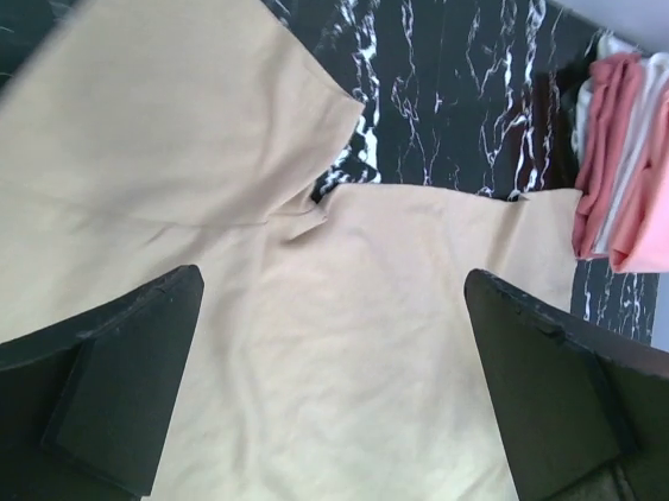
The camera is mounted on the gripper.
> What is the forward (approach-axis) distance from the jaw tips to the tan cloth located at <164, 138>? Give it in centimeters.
~13.2 cm
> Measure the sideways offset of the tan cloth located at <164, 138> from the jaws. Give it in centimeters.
10.3 cm to the left
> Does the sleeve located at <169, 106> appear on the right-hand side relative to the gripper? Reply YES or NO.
NO
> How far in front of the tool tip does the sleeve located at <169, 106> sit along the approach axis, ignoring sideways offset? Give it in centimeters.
~14.7 cm
